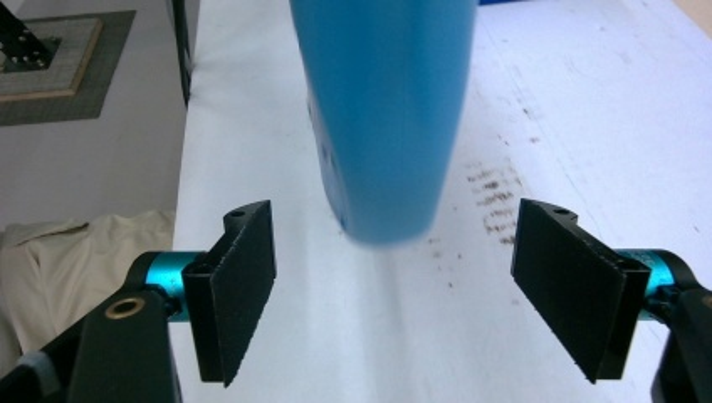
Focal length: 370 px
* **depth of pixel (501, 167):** 28.5 centimetres
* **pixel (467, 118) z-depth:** 31.1 centimetres
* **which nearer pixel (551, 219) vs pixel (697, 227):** pixel (551, 219)
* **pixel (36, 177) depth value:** 111.3 centimetres
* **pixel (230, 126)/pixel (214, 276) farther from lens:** pixel (230, 126)
